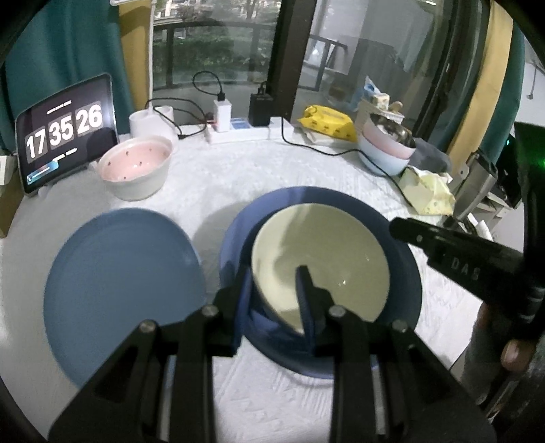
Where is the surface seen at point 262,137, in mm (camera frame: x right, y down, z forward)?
(-18, -173, 420)

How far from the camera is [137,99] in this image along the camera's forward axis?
31.6 centimetres

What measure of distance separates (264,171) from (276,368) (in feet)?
0.948

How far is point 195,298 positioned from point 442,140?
1.457 m

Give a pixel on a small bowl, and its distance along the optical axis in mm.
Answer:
(320, 262), 195 mm

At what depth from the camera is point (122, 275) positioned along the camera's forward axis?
0.570 ft

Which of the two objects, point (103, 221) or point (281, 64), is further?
point (281, 64)

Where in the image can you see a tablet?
(66, 135)

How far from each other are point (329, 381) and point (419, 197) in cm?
33.9

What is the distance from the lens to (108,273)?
17.0cm

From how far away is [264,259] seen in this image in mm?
171

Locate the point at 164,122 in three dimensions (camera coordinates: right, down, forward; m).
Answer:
(-0.204, -0.186, 0.331)

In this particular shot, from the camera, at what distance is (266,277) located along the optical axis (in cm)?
17.0

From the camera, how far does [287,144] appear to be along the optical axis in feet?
1.390

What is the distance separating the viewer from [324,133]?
44.2cm

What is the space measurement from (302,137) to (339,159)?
0.340 feet

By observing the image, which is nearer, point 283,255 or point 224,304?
point 224,304

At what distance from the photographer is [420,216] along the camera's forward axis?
33.0 cm

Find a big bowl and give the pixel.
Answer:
(402, 245)

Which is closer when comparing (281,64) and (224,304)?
(224,304)

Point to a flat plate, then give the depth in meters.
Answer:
(123, 290), 0.165 meters
